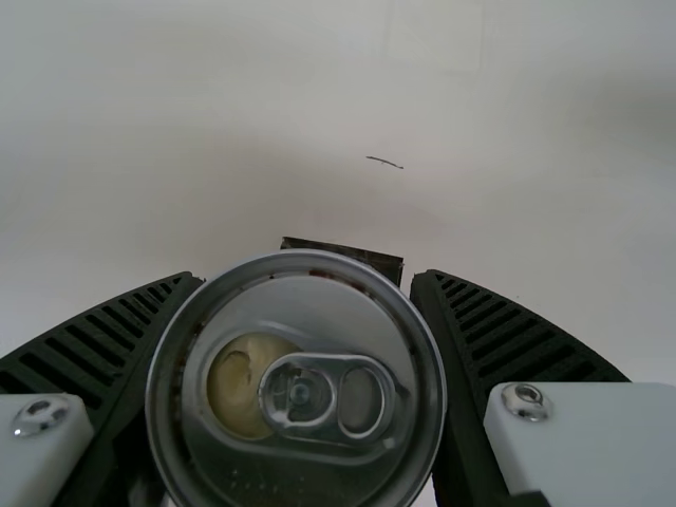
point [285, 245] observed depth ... 23 centimeters
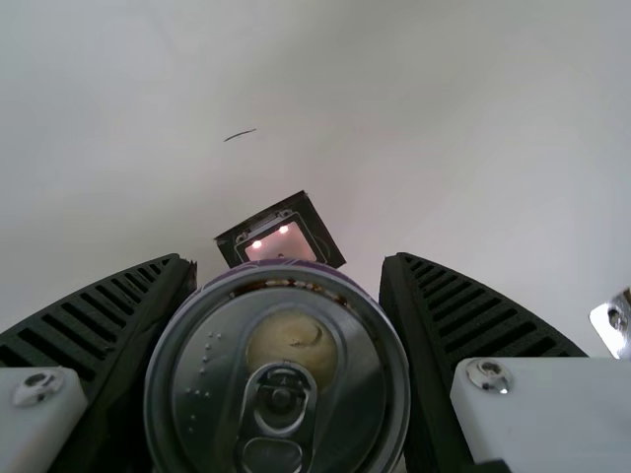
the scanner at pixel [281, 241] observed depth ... 26 centimeters
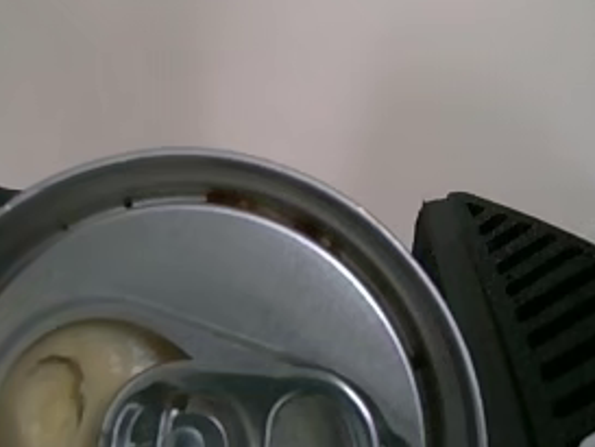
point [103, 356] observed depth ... 9 centimeters
